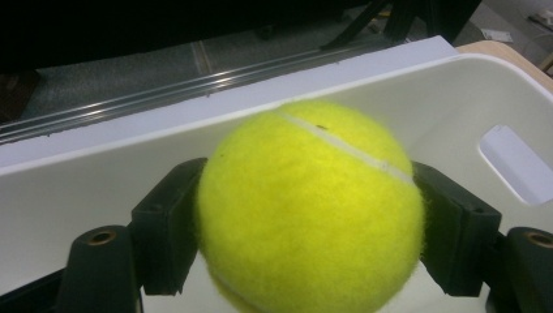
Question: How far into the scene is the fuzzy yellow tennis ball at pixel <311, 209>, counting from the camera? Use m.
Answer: around 0.068m

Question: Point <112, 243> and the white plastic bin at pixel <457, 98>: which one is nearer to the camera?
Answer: point <112, 243>

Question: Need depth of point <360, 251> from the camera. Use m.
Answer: around 0.068m

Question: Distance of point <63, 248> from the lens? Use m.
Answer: around 0.133m

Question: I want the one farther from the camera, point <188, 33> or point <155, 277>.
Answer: point <188, 33>

